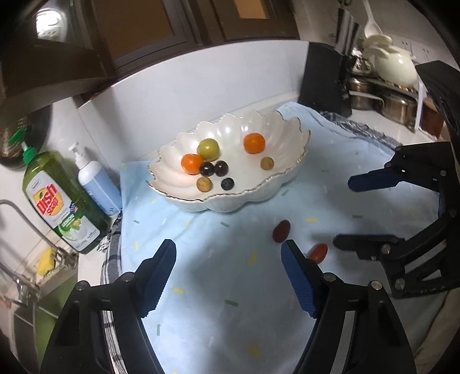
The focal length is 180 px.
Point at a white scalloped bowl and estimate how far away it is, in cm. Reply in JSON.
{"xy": [286, 142], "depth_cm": 30.7}
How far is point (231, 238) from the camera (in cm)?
22.7
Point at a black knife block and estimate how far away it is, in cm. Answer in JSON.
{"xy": [323, 91], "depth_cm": 37.8}
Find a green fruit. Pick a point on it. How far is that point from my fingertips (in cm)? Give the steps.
Where the fingertips would meet: at (227, 241), depth ~ 13.1 cm
Green fruit: at (208, 150), depth ~ 34.3 cm
Forward = object depth - fingertip depth = 34.3 - 13.1 = 21.2 cm
Right of the fingertips ~ -3.8 cm
Down from the fingertips ~ -12.5 cm
Distance = sqrt(forward**2 + right**2 + down**2) = sqrt(21.2**2 + (-3.8)**2 + (-12.5)**2) = 24.9 cm
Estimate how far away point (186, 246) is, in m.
0.232
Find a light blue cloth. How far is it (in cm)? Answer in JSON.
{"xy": [200, 334], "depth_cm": 14.3}
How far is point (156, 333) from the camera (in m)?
0.147
